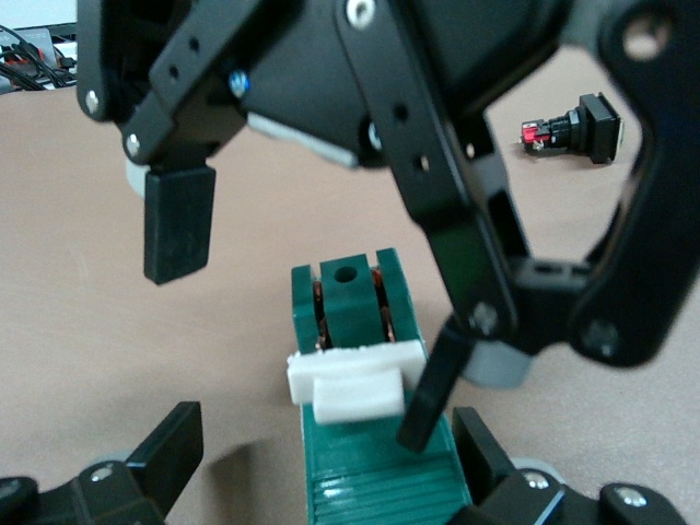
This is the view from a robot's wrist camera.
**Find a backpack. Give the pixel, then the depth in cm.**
I can't tell, because I don't see any backpack.

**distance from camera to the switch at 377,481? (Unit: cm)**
11.5 cm

